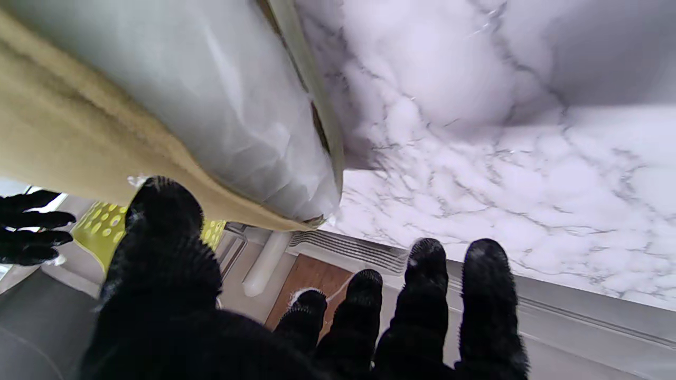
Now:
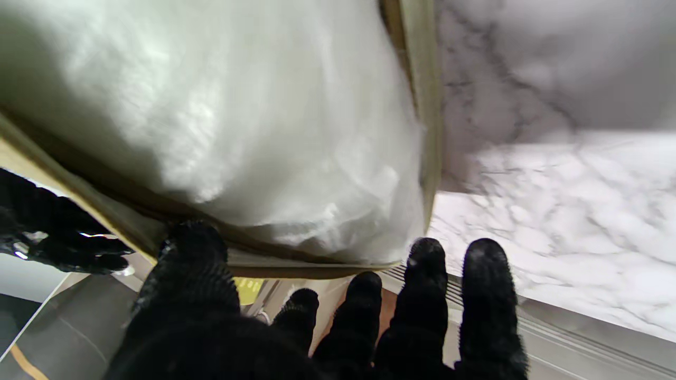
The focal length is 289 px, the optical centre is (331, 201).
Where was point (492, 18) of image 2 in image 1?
[340, 25]
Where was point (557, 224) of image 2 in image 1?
[438, 189]
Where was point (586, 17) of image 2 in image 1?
[397, 26]
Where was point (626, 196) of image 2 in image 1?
[471, 162]
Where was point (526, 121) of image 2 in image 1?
[387, 104]
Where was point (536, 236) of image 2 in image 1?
[428, 201]
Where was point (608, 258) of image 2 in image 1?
[480, 214]
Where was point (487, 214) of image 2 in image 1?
[388, 184]
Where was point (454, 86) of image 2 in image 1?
[331, 76]
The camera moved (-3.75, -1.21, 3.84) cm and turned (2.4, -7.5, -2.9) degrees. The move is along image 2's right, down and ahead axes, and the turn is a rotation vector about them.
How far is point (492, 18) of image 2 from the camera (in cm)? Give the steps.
Same point in image 1: (340, 25)
Lens distortion: small
Corrected for the turn = (340, 25) rotated by (-2.4, 7.5, 2.9) degrees = (386, 40)
Shift in x = 386 − 492 = -106 px
Pixels from centre = 386 − 331 = 55 px
Depth = (focal length × move right − pixels from centre × move ahead) ÷ shift = (289 × (-3.75) − 55 × 3.84) ÷ (-106) = (-1083.75 − 211.2) ÷ (-106) = -1294.95 ÷ (-106) = 12.2 cm
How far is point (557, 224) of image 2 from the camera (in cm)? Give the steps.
Same point in image 1: (438, 189)
Lens distortion: small
Corrected for the turn = (438, 189) rotated by (-2.4, 7.5, 2.9) degrees = (484, 208)
Shift in x = 484 − 557 = -73 px
Pixels from centre = 484 − 331 = 153 px
Depth = (focal length × move right − pixels from centre × move ahead) ÷ shift = (289 × (-3.75) − 153 × 3.84) ÷ (-73) = (-1083.75 − 587.52) ÷ (-73) = -1671.27 ÷ (-73) = 22.9 cm
